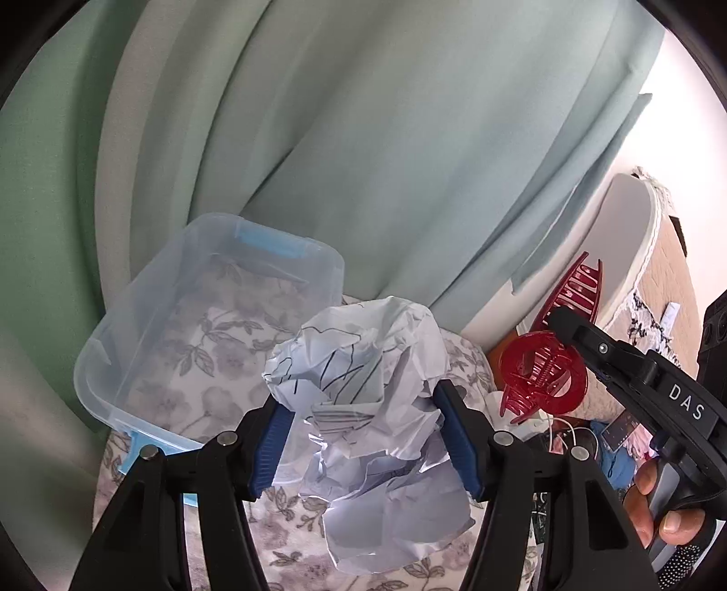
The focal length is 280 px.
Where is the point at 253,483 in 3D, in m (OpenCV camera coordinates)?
(-0.030, 0.047, 0.062)

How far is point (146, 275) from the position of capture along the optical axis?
0.223 m

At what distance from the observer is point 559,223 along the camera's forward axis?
393mm

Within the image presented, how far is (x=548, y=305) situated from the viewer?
0.428 ft

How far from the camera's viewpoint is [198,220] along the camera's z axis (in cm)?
30.9

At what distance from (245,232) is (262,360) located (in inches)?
7.42

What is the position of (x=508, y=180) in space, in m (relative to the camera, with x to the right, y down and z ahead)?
(0.226, -0.204, 0.352)

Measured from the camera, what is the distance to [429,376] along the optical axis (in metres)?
0.101

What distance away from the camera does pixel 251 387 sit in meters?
0.355

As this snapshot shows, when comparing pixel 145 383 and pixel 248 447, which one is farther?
pixel 145 383

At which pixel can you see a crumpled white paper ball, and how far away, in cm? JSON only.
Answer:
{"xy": [364, 387], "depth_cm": 8.9}

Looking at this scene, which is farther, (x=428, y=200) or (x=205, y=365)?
(x=428, y=200)

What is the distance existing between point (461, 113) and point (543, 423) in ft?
1.755

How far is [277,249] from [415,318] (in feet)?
1.041

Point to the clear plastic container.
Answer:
(136, 337)

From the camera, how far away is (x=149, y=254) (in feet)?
0.996

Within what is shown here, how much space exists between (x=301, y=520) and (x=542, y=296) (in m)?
0.638

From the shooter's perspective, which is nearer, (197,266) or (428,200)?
(197,266)

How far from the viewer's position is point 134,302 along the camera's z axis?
0.209m
